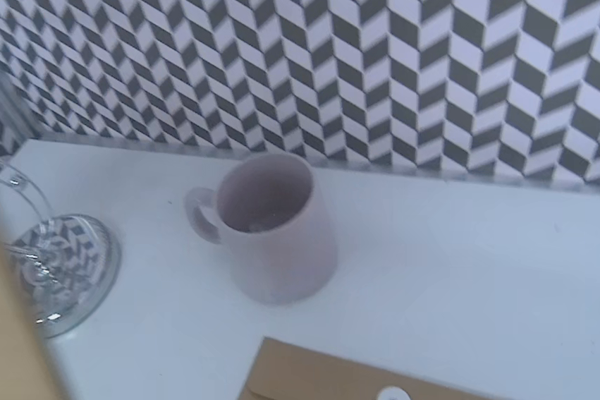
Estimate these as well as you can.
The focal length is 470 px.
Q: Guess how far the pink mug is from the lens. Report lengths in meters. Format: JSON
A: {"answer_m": 0.375}
